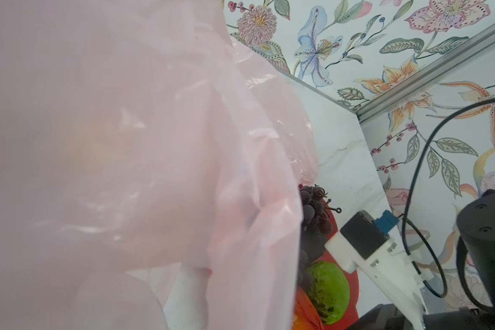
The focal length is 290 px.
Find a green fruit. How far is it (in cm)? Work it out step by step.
Location: (329, 293)
Edges: (310, 299), (347, 281)
Apparent span = sqrt((347 - 310)**2 + (299 - 281)**2) = 41 px
Actual span ~ 5.1 cm
Distance from the camera = focal length * actual span / apparent span = 290 * 5.1 / 41 = 36.1 cm
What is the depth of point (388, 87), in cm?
81.9
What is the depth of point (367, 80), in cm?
79.1
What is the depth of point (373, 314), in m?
0.241
